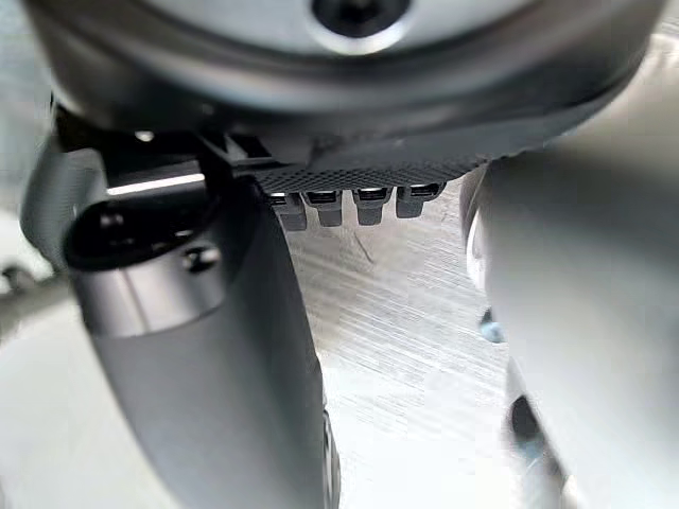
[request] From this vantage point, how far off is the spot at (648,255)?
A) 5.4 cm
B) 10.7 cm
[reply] B)
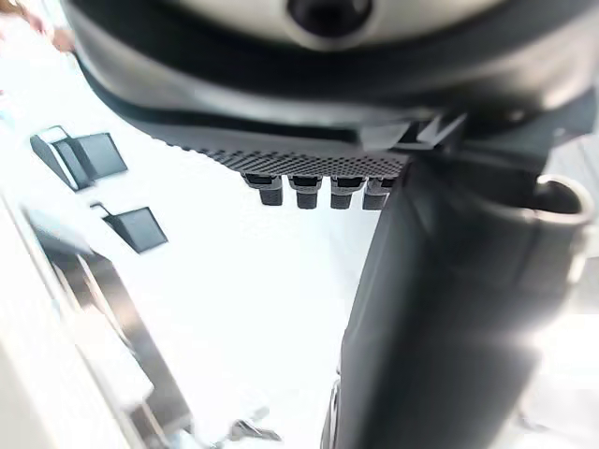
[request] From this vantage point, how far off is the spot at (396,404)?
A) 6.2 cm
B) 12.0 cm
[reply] A)
